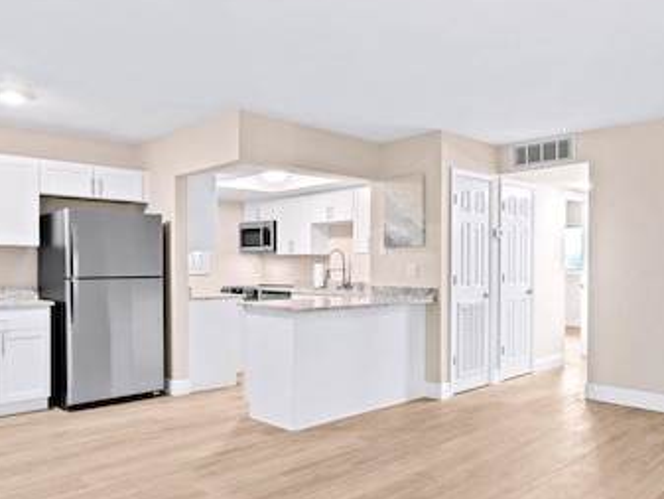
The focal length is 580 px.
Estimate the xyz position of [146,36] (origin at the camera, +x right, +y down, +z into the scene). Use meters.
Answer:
(-1.00, -1.15, 3.33)

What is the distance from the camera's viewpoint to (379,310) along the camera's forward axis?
4.97 metres

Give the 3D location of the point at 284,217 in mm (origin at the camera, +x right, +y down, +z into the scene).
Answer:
(-654, -422, 8316)

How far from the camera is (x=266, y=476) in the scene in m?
3.31

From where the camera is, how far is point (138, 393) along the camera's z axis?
5292mm

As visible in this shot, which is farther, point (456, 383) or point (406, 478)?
point (456, 383)

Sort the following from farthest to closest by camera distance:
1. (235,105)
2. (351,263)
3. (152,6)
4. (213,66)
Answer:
(351,263)
(235,105)
(213,66)
(152,6)

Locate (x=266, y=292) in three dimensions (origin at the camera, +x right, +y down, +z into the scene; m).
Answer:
(-0.93, 0.65, 8.41)

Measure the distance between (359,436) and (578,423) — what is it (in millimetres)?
1747

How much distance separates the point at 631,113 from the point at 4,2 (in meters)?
4.31

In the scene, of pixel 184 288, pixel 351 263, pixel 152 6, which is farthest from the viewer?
pixel 351 263

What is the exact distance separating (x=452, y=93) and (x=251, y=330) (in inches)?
93.7

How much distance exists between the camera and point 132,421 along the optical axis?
4.56m

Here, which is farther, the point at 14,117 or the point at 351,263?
the point at 351,263

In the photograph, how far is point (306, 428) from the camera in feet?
14.0

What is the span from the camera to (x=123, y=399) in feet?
17.3

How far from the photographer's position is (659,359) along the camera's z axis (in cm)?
470

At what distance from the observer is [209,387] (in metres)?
5.70

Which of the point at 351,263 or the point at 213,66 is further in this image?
the point at 351,263

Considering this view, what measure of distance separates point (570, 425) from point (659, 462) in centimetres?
88

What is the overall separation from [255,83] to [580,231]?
821cm

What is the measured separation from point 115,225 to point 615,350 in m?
4.58

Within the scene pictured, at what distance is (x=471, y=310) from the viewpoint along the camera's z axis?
562 centimetres
